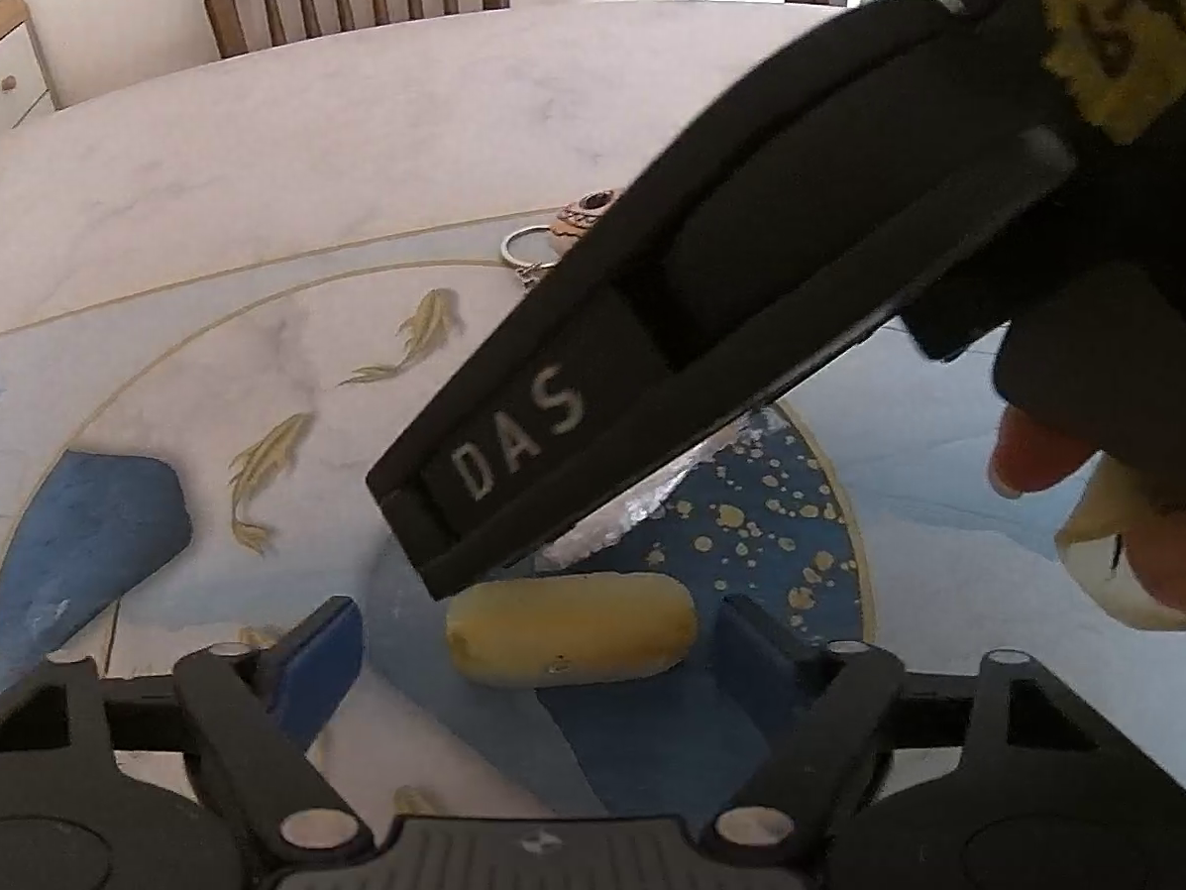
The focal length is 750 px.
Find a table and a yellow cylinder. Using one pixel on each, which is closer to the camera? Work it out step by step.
Table: pixel (250, 168), depth ≈ 33.6 cm
Yellow cylinder: pixel (568, 628), depth ≈ 14.6 cm
Comparison: 14.6 < 33.6
Closer: yellow cylinder
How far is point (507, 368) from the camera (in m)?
0.07
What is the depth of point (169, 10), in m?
0.93
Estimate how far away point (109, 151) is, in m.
0.38
